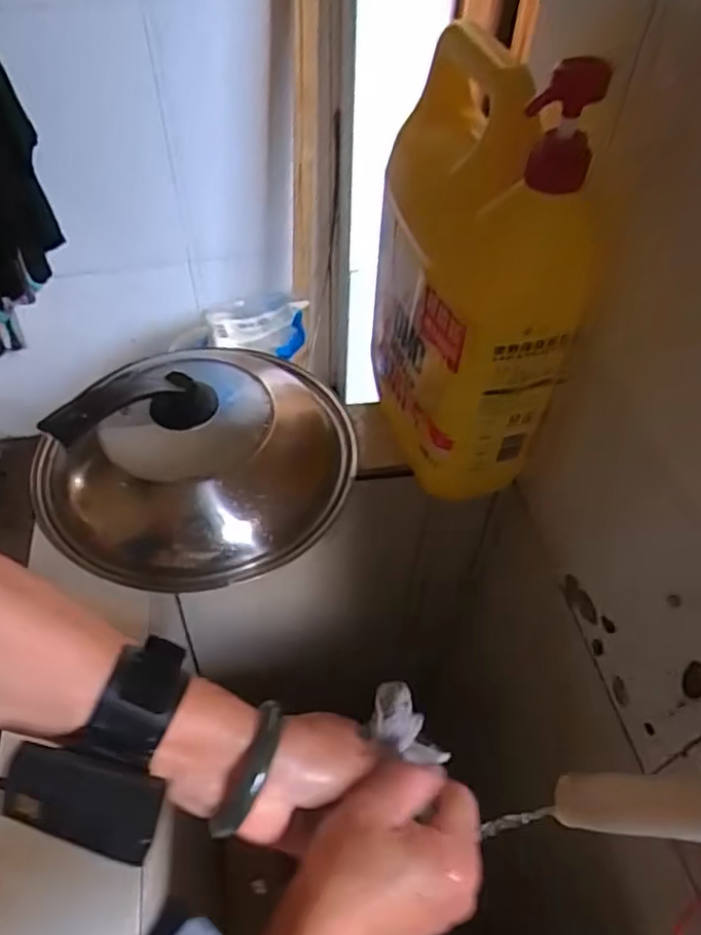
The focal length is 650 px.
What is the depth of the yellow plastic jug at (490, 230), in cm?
50.4
